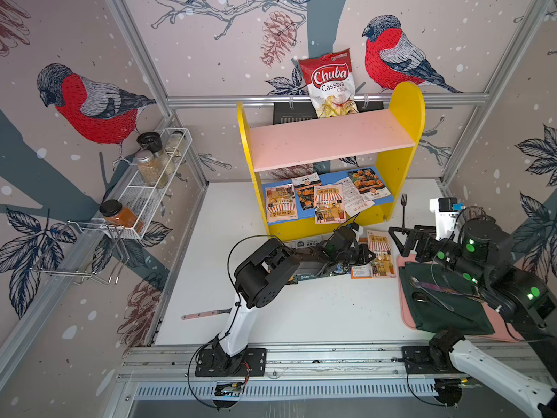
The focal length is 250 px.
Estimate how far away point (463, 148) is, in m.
1.115
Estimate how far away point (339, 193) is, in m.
0.975
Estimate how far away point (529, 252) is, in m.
0.805
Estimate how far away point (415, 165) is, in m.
1.241
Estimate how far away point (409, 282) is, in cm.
89.3
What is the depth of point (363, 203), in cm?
95.6
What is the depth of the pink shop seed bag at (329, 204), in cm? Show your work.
Actual size ≈ 11.2 cm
Opposite edges: (314, 205), (344, 202)
Size in pixels = √((344 − 314)² + (205 − 202)²) = 30 px
Distance = focal length × actual size / size in pixels = 250 × 11.2 / 30 = 93.3 cm
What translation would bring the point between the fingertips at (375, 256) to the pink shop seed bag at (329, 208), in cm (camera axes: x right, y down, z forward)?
-16.1, -17.3, 3.1
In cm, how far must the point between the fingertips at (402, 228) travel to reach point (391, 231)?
5.2
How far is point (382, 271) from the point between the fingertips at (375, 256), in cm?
5.6
